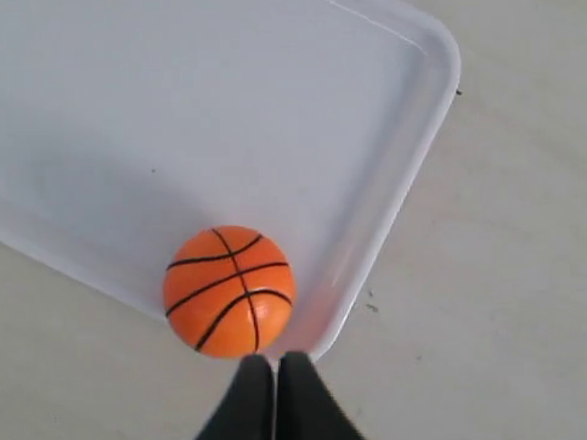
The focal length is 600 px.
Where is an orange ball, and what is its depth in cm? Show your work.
Position in the image: (227, 288)
Edge pixels: (196, 349), (263, 234)
Apparent span = √((263 - 196)² + (349 - 234)²) = 133 px
Physical span ≈ 5.8 cm
Depth = focal length · physical span / apparent span = 600 · 5.8 / 133 = 26.2 cm
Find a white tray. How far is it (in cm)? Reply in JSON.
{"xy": [134, 118], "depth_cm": 31.8}
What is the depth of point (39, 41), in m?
0.322
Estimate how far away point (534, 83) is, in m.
0.320
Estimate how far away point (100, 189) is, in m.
0.314
